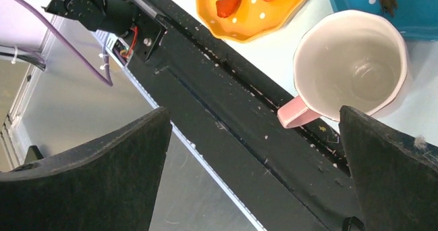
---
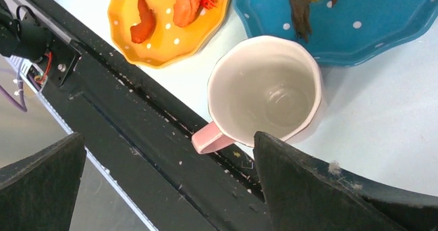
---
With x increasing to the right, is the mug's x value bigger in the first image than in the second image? Yes
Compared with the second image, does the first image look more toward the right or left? Left
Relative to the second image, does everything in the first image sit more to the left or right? Right
